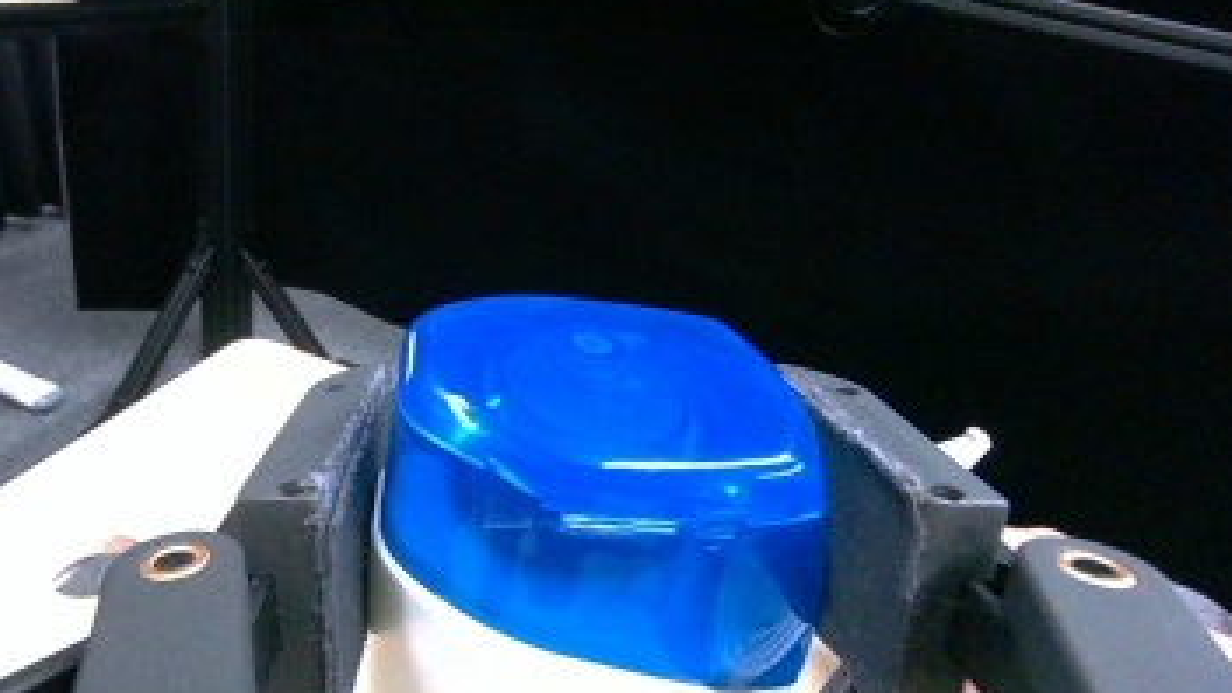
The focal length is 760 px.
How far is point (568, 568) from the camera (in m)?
0.073
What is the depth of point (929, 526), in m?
0.072
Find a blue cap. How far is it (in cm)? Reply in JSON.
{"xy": [603, 505], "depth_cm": 7.3}
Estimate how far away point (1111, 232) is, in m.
1.019
